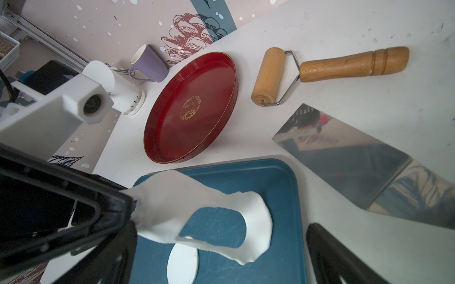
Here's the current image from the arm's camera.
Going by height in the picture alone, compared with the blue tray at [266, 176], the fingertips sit lower.
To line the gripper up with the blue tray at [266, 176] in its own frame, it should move 0.053 m right and 0.059 m down.
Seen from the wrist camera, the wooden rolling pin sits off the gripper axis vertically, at 0.082 m up.
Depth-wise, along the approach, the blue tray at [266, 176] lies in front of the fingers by 0.122 m.
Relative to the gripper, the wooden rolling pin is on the right.
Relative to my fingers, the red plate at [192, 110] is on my left.
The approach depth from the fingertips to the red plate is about 0.334 m.
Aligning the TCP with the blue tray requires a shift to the right.
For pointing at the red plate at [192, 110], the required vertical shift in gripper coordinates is down.
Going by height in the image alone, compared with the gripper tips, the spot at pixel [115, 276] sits lower.
